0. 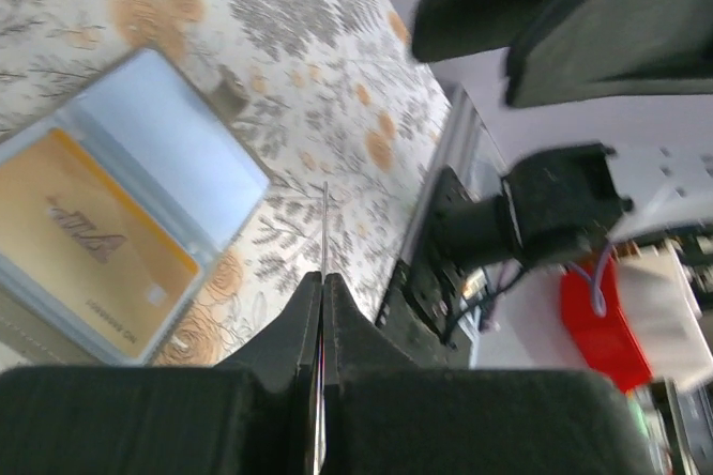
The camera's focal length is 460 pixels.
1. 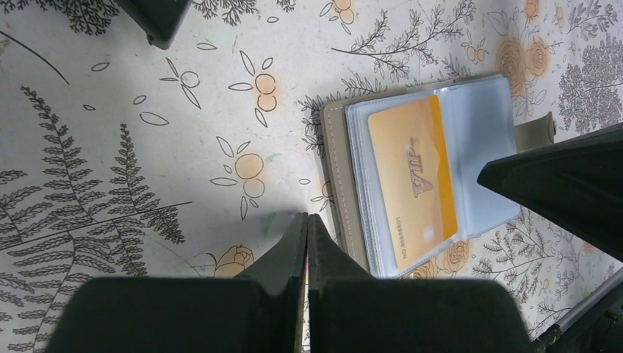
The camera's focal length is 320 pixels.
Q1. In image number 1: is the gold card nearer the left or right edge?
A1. Right.

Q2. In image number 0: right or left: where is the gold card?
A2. Left.

